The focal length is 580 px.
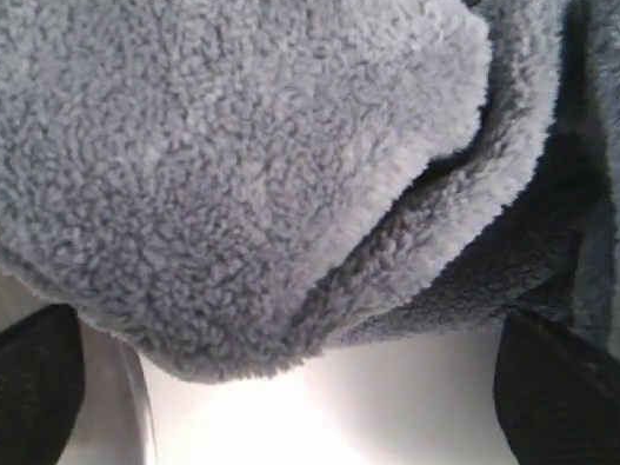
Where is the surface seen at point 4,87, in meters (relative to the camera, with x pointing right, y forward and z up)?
(-0.052, 0.096, 0.024)

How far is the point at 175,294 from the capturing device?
0.102 metres

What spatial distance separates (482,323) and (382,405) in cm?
4.6

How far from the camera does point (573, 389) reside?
0.096 metres

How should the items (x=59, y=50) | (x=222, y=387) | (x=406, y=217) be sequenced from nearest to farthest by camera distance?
(x=59, y=50) → (x=406, y=217) → (x=222, y=387)

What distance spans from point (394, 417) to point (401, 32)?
0.471 ft

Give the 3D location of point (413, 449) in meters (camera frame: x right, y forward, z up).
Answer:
(0.036, 0.210, -0.076)

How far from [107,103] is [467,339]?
0.528 ft

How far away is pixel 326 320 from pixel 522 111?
0.062 meters

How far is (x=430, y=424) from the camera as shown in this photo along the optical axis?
0.212 metres

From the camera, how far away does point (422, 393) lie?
212 mm

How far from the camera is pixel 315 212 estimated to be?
0.106m

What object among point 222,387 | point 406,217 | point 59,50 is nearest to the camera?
point 59,50

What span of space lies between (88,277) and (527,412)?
3.27 inches

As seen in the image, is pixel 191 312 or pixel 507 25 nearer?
pixel 191 312

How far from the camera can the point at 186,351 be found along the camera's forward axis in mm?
106

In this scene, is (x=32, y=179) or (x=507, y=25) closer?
(x=32, y=179)

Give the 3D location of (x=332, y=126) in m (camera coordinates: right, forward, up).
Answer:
(0.004, 0.105, 0.019)

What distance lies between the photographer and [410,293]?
12.0 cm

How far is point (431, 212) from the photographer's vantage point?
120 mm

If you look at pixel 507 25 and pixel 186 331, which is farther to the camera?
pixel 507 25

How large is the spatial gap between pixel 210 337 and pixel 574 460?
0.207 feet

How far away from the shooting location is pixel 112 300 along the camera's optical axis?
10.3 cm
